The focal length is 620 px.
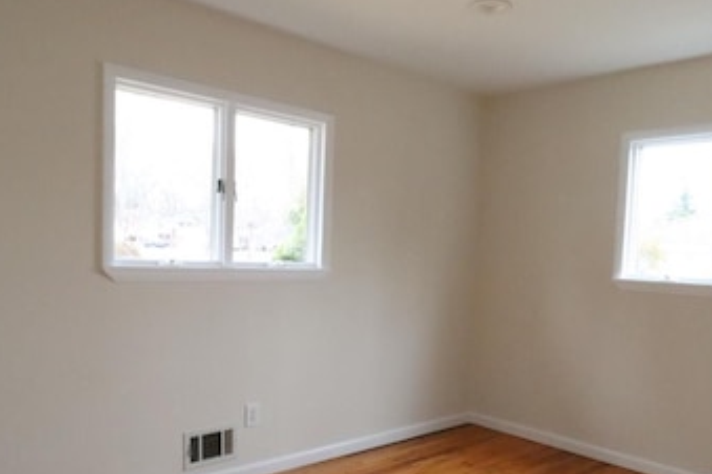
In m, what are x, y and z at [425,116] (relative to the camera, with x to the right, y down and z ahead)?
(0.50, -0.82, 4.42)

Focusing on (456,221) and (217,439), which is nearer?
(217,439)

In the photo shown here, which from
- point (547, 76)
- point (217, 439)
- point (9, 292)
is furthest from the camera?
point (547, 76)

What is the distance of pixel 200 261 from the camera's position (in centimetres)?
337

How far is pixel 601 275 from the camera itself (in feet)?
13.0

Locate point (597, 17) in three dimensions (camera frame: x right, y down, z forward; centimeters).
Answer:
(119, -106, 310)

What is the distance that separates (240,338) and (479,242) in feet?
6.99

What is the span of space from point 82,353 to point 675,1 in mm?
3150

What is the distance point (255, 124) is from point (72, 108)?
37.5 inches

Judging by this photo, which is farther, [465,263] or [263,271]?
[465,263]

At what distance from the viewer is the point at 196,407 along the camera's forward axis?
3316mm

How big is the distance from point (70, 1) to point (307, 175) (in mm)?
1455

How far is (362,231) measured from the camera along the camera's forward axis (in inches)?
160

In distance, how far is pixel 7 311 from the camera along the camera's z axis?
9.09 feet

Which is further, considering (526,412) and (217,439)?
(526,412)

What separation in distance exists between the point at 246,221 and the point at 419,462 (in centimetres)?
184

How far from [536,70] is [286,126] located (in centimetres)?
163

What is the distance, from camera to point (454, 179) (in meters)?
4.63

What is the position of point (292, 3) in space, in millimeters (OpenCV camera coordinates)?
(-290, -1122, 3219)

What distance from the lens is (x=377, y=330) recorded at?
4144mm

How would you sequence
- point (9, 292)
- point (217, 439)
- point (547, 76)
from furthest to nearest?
point (547, 76) > point (217, 439) > point (9, 292)

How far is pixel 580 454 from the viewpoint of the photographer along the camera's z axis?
3.98 meters

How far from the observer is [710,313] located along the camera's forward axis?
342 cm
